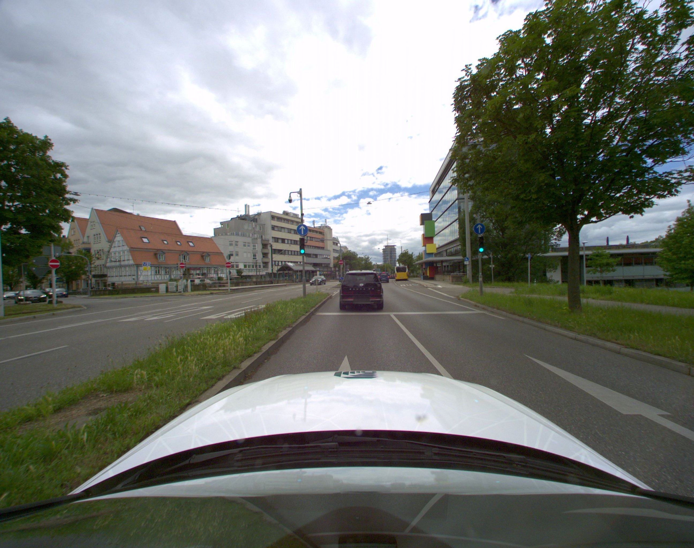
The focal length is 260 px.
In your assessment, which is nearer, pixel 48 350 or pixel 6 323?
pixel 48 350

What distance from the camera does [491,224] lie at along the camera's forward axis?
28490mm

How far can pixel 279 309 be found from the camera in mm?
8509

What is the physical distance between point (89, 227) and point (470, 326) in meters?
77.4

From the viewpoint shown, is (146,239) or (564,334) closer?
(564,334)

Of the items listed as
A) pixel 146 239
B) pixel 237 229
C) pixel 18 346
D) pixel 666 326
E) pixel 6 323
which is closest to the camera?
pixel 666 326

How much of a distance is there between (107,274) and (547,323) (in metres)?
68.6

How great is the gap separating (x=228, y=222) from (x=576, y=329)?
270 feet

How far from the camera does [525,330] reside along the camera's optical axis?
6680 mm

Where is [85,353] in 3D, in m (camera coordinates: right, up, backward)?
(-5.47, -1.65, -5.33)

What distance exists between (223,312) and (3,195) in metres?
15.1

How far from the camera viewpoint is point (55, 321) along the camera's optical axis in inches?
411

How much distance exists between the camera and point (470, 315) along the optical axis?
361 inches

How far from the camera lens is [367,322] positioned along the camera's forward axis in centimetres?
815

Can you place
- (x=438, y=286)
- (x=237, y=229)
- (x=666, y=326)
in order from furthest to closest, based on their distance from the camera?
1. (x=237, y=229)
2. (x=438, y=286)
3. (x=666, y=326)

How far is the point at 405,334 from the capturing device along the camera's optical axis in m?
6.51

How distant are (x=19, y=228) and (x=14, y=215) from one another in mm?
4729

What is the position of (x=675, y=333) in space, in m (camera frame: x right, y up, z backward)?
(6.09, -1.13, -4.88)

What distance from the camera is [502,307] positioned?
381 inches

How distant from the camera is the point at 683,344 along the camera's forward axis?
433cm

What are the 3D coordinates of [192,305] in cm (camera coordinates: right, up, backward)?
(-913, -187, -1489)

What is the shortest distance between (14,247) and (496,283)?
3453 cm

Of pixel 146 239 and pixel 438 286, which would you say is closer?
pixel 438 286
